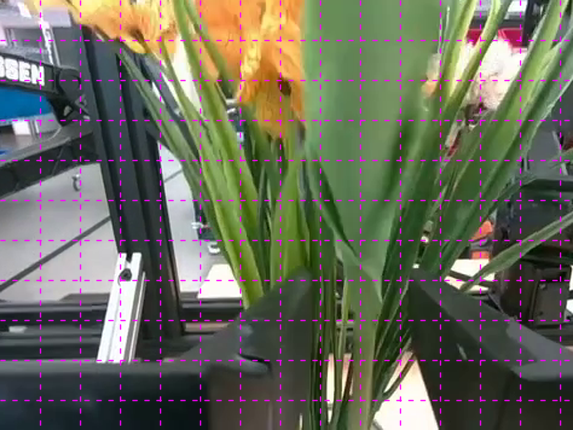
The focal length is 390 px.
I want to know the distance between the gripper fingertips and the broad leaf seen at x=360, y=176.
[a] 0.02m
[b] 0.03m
b
